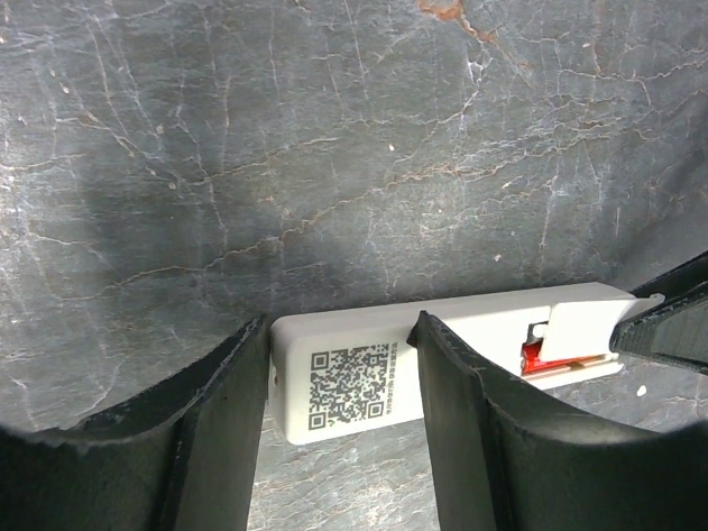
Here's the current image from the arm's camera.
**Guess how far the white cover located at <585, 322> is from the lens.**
Around 0.181 m

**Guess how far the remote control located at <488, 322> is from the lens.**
Around 0.164 m

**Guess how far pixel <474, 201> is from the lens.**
Around 0.173 m

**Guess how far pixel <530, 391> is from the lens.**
Around 0.090 m

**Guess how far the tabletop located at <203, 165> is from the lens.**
Around 0.131 m

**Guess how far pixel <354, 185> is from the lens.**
Around 0.152 m

